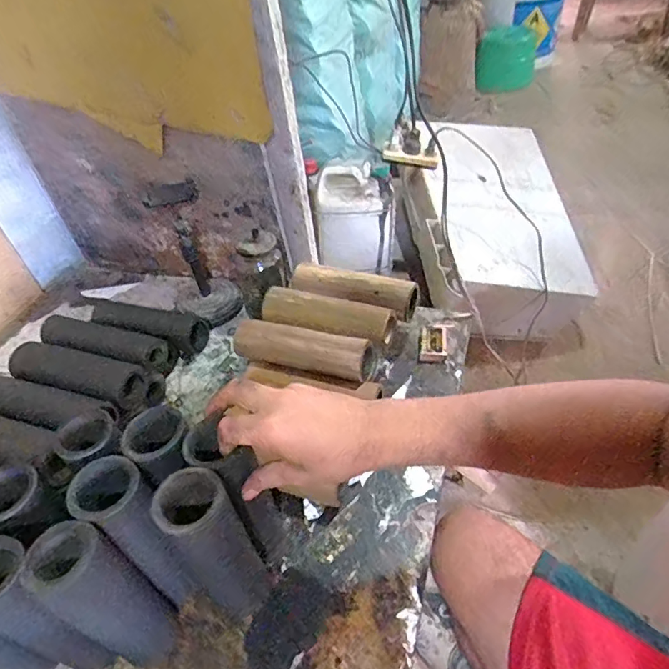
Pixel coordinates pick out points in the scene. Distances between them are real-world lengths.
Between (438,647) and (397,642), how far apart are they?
0.494 meters

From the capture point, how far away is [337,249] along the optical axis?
105.1 centimetres

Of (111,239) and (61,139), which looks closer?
(61,139)

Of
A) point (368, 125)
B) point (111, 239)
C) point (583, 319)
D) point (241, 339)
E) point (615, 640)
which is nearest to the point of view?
point (615, 640)

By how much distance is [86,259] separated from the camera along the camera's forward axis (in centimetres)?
91.7

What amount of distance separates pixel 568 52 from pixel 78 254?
90.00 inches

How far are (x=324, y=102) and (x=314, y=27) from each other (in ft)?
0.473

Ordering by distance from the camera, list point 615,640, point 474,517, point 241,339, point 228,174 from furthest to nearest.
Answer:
1. point 228,174
2. point 241,339
3. point 474,517
4. point 615,640

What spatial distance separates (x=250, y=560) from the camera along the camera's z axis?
0.481 m

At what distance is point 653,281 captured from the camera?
1.171m

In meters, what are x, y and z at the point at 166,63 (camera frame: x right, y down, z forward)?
(-0.209, -0.336, 0.598)

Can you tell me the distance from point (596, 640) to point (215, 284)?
66.9 centimetres

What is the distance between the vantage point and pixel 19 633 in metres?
0.359

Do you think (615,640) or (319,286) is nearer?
(615,640)

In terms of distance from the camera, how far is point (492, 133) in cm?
120.5

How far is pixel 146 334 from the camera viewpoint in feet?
2.100

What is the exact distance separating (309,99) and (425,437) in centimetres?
96.7

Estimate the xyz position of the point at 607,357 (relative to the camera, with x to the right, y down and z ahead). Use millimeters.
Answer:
(700, 60, 1239)

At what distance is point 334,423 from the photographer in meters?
0.365

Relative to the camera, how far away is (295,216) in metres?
0.715

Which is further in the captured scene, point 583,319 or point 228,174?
point 583,319

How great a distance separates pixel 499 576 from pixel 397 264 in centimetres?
75.7

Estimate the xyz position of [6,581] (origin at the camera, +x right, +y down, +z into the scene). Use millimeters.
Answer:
(-224, 169, 330)
